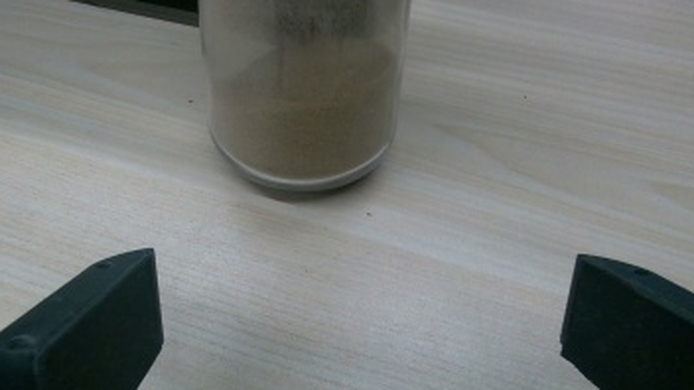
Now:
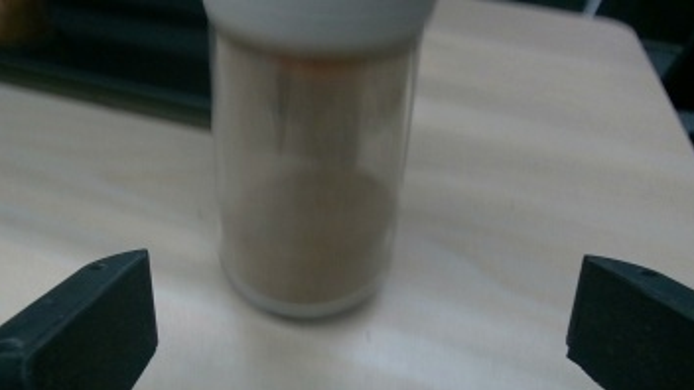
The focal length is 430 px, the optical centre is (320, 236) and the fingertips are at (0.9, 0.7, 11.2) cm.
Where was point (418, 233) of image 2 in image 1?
[423, 119]
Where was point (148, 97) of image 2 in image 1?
out of view
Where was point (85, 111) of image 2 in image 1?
[68, 4]
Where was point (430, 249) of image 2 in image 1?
[436, 134]
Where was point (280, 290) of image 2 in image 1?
[275, 164]
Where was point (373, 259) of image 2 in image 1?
[374, 129]
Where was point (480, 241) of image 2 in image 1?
[489, 130]
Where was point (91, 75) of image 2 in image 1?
out of view
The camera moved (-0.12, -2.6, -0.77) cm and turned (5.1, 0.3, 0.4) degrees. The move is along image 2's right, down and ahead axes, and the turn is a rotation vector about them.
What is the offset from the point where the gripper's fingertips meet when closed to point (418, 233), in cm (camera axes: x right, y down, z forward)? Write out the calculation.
In image 1: (423, 119)
Lens distortion: small
Without the rotation = (423, 119) rotated by (-5.1, -0.3, -0.4) degrees = (418, 159)
Disparity in y = 159 - 233 = -74 px
Pixels from centre = 159 - 236 = -77 px
Depth = (focal length * move down - pixels from centre * move ahead) / disparity = (430 * (-2.6) - (-77) * (-0.77)) / (-74) = (-1118 - 59.29) / (-74) = -1177.29 / (-74) = 15.9 cm
Right of the camera = (x - centre x) * depth / focal length = (418 - 320) * 15.9 / 430 = 3.6 cm
Down from the camera = (y - centre y) * depth / focal length = (233 - 236) * 15.9 / 430 = -0.1 cm
From the fingertips = (right, down, depth) - fingertips = (3.6, -0.1, 15.9) - (0.9, 0.7, 11.2) = (2.7, -0.8, 4.7) cm
If I closed now, would that point be between the fingertips? no
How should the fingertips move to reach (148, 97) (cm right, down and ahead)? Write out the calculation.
In image 1: out of view, so can't triangulate
Depth ≈ 19.8 cm
Right of the camera = (x - centre x) * depth / focal length = (148 - 320) * 19.8 / 430 = -7.9 cm
Down from the camera = (y - centre y) * depth / focal length = (97 - 236) * 19.8 / 430 = -6.4 cm
From the fingertips = (right, down, depth) - fingertips = (-7.9, -6.4, 19.8) - (0.9, 0.7, 11.2) = (-8.8, -7.1, 8.6) cm
If I closed now, would that point be between the fingertips? no
